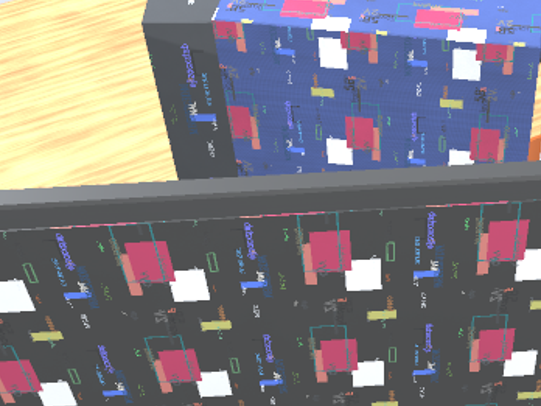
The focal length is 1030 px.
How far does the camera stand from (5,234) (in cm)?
30.6

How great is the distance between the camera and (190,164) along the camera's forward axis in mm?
856

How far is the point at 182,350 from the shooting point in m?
0.346

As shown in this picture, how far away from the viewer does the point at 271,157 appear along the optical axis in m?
0.695

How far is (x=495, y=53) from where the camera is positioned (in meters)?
0.592

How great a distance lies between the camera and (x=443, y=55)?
601mm
